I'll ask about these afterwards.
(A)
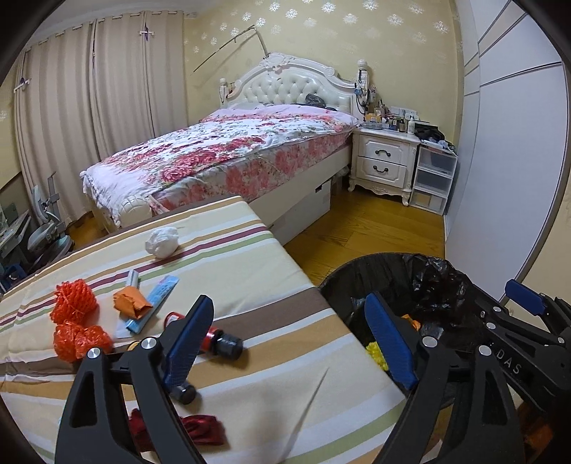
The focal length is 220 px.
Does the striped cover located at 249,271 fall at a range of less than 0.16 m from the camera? Nope.
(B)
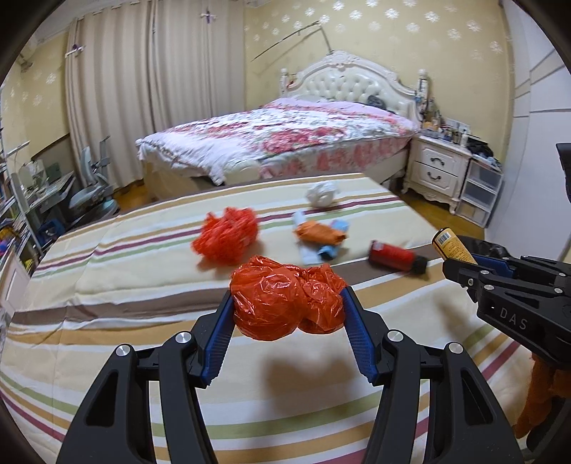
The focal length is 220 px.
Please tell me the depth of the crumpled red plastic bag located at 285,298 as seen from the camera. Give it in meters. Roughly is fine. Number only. 0.10
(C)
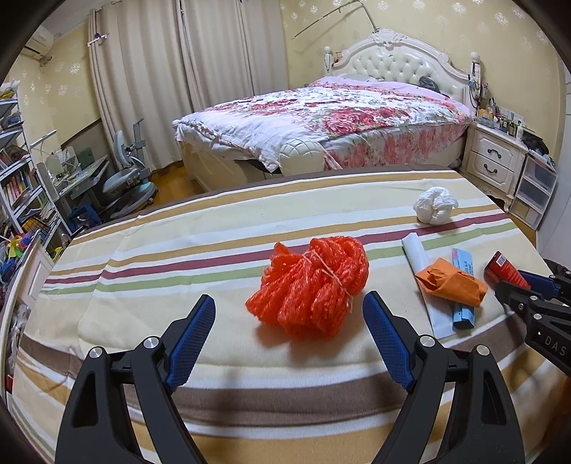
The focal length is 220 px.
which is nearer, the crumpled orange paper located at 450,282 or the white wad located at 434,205 crumpled orange paper
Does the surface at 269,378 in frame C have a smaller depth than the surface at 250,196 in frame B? Yep.
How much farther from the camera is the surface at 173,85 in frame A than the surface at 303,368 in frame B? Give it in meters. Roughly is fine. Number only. 1.98
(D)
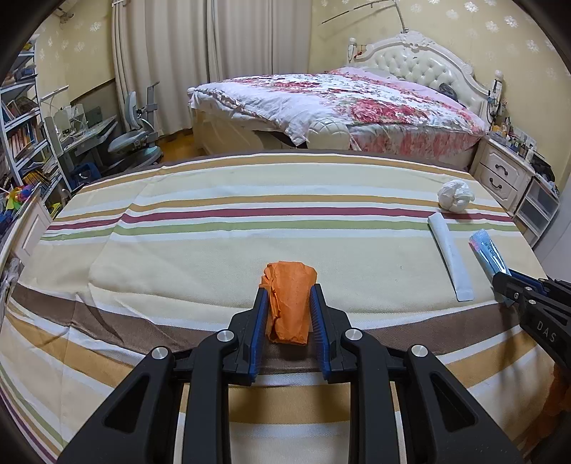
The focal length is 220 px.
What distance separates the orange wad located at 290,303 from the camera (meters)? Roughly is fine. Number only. 0.11
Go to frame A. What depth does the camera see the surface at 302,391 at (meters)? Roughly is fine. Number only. 0.13
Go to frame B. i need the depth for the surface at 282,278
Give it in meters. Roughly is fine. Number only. 0.11
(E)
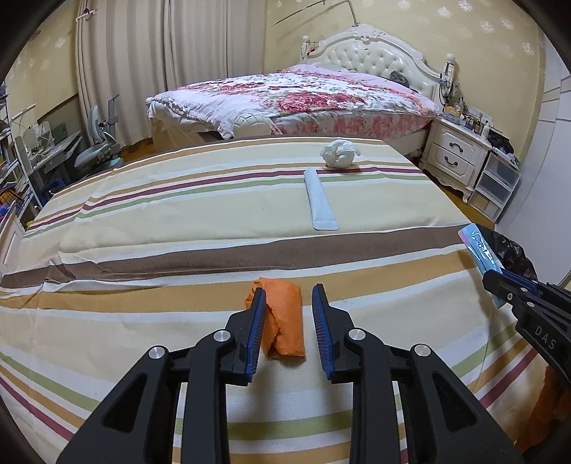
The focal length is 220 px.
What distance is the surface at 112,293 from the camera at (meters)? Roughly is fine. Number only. 0.14
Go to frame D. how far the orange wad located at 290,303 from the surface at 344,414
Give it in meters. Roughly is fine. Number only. 0.07
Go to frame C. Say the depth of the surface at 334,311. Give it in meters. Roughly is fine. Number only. 0.11
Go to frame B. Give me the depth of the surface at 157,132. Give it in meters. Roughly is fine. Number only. 2.06
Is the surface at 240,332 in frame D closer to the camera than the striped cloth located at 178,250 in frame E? Yep.
